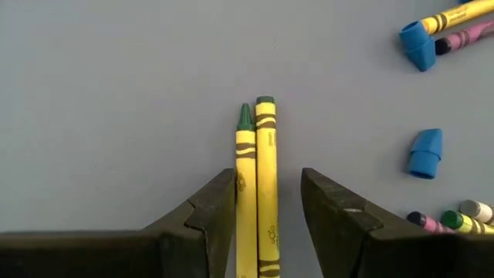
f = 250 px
**Question:** If you cut out the pink-purple crayon located at [464, 38] and the yellow-green crayon located at [245, 127] and pasted them in a row keeping their left-to-right order, which would be leftmost, the yellow-green crayon located at [245, 127] or the pink-purple crayon located at [464, 38]?
**Answer:** the yellow-green crayon

**Question:** If objects in the photo were listed from top to bottom, which of the pink-purple crayon located at [464, 38] or the yellow crayon located at [265, 107] would come earlier?
**Answer:** the pink-purple crayon

**Question:** Which sideways error, left or right from the camera's view, does the pink-purple crayon located at [464, 38] have when the gripper is the reference?
**Answer:** right

**Question:** If air were blown at the blue cap located at [426, 151] from the outside inward toward the photo's middle, which way would the blue cap located at [426, 151] be pushed, right or left?
**Answer:** left

**Question:** In image pixels, stepping by dx = x of the yellow crayon located at [265, 107] minus x of the blue cap located at [426, 151] moves you which way, right or left?
**Answer:** left

